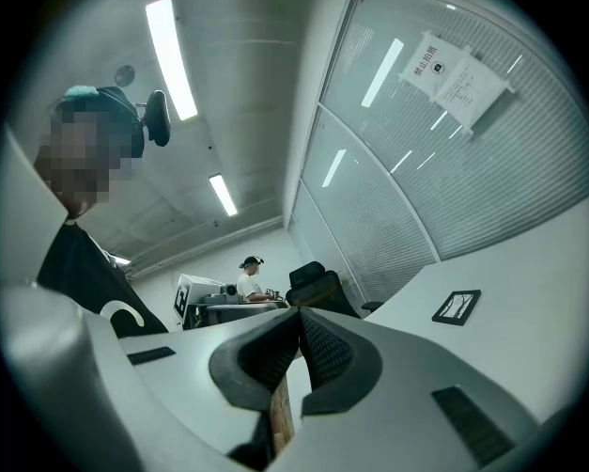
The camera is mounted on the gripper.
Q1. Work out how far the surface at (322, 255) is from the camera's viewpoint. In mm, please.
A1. I'd estimate 2365 millimeters.

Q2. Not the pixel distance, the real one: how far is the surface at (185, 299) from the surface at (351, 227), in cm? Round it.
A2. Around 147 centimeters, point to point.

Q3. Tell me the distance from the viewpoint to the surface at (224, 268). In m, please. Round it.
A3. Looks like 3.55 meters.

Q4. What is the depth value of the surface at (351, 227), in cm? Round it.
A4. Roughly 142 centimeters from the viewpoint.

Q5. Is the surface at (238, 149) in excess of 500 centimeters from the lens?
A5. No.

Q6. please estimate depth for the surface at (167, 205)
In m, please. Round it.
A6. About 2.71 meters from the camera.

